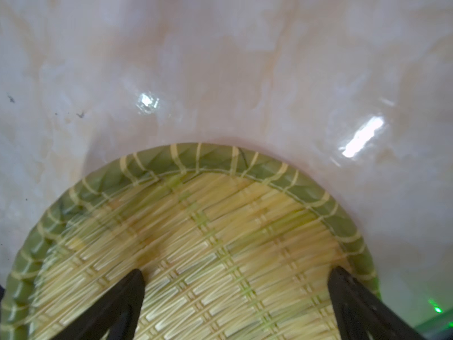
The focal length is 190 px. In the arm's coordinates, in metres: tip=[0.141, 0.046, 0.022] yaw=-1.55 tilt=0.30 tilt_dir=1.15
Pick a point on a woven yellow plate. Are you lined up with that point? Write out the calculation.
Woven yellow plate: at (234, 235)
Spot straight below the gripper: (234, 275)
Gap right in the image ≈ -0.001 m
Gap up in the image ≈ 0.020 m
Image right, in the arm's axes = (cos(yaw), sin(yaw)) = (cos(-1.55), sin(-1.55)) = (0.021, -1.000)
Image up, in the arm's axes = (-sin(yaw), cos(yaw)) = (1.000, 0.021)
Move = gap right × image right + gap up × image up = -0.001 × (0.021, -1.000) + 0.020 × (1.000, 0.021) = (0.020, 0.001) m
New position = tip + move = (0.141, 0.046) + (0.020, 0.001) = (0.161, 0.047) m
Distance to move = √(0.020² + 0.001²) = 0.02002 m
Lined up (within 0.02 m)? 0.02002 ≥ 0.02, so no
